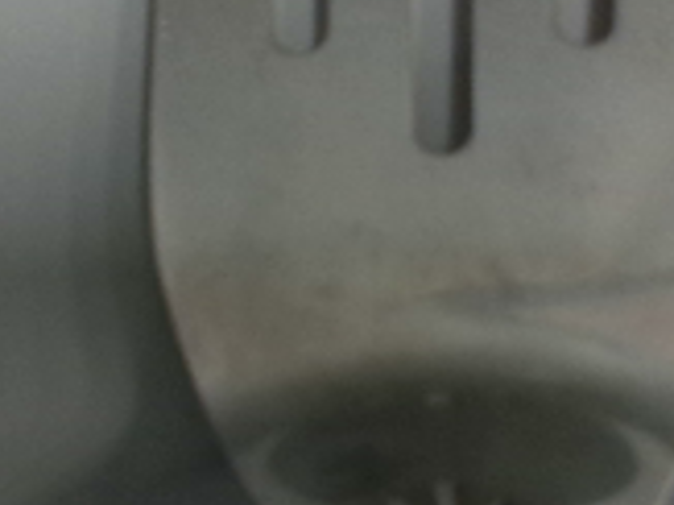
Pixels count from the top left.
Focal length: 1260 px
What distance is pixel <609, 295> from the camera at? Approx. 8.7 cm.
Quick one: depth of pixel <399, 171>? Approx. 9.0 cm.
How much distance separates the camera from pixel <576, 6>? Approx. 9.5 cm.
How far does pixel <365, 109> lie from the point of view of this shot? Approx. 9.1 cm.
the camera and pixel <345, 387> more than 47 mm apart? Yes.
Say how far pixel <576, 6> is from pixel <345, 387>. Approx. 3.4 cm.
